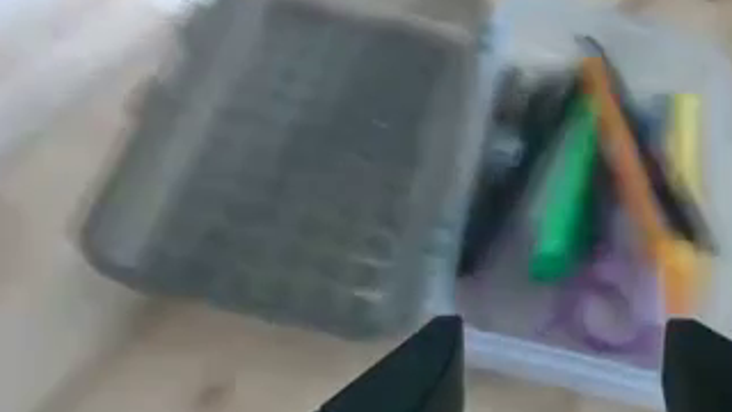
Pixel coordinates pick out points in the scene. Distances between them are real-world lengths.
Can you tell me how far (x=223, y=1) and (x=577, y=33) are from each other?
0.210m

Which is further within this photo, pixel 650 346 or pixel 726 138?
pixel 726 138

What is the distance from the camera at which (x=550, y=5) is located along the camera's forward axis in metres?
0.465

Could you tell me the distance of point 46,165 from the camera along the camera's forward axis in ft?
1.181

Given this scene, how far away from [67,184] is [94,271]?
4.8 cm

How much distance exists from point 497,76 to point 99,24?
0.212 m

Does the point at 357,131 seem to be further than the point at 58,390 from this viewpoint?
Yes

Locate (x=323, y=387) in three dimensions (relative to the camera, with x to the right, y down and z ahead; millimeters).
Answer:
(-16, 73, 305)

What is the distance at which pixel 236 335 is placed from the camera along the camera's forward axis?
31.6 cm

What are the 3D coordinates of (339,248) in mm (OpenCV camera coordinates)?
(-10, 19, 342)

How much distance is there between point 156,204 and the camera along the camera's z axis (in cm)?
35.0

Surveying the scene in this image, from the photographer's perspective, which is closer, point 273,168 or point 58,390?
point 58,390

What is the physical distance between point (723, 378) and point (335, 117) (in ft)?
1.050

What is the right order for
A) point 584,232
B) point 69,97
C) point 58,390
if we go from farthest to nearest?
point 69,97 → point 584,232 → point 58,390

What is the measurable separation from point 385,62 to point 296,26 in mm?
54

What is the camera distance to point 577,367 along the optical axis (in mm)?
314

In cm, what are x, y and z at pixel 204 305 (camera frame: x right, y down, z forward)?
(-6.5, 4.2, 32.3)

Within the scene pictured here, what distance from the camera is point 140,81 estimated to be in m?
0.395

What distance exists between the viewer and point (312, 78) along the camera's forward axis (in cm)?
40.1

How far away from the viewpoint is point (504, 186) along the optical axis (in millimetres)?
364

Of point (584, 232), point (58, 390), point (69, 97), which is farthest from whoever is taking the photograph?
point (69, 97)

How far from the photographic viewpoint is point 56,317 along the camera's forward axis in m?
0.317
